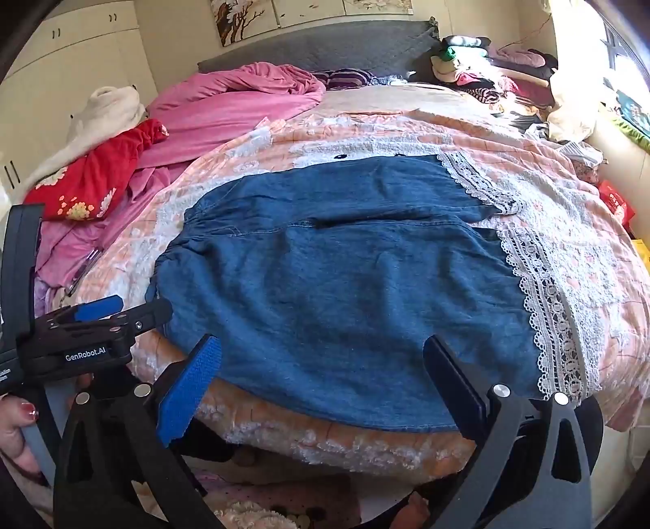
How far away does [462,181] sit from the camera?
1.104 ft

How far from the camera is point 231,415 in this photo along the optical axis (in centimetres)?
20.2

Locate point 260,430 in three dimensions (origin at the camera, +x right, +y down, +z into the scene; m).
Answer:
(-0.059, 0.155, 0.195)

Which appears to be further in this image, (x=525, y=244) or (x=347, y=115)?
(x=347, y=115)

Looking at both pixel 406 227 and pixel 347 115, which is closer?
pixel 406 227

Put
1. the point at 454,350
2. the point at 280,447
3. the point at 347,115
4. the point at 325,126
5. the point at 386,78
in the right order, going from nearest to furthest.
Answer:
the point at 454,350, the point at 280,447, the point at 325,126, the point at 347,115, the point at 386,78

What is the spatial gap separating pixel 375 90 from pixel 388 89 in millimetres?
87

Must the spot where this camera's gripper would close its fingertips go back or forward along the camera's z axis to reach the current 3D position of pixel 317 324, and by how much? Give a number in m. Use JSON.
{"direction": "forward", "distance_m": 0.079}

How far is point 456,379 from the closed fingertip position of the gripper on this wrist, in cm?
7.3

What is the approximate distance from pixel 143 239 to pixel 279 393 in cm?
40.8

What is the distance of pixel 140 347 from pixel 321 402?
247mm

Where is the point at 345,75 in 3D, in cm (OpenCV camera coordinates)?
(16.8, -140.6, 142.4)

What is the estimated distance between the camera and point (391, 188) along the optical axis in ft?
1.09

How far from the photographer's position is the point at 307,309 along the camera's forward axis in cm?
22.0

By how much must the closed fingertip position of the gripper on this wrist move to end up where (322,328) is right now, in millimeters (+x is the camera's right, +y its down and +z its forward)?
(-1, 14, 77)

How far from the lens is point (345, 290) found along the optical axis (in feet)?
0.73

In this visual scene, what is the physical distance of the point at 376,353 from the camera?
0.600 ft

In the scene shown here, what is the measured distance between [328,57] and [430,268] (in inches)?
83.87

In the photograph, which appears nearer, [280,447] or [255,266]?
[280,447]

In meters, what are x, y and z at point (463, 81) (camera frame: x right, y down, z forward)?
(0.928, -1.222, 1.093)

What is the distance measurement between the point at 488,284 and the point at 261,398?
223mm

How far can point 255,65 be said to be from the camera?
803 mm

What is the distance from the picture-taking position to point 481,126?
47.0 centimetres

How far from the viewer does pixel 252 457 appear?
1.600 feet

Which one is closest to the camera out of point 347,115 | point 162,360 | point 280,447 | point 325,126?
point 280,447

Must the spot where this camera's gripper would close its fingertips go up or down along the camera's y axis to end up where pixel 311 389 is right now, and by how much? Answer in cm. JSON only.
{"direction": "down", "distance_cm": 5.5}

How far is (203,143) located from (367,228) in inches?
26.17
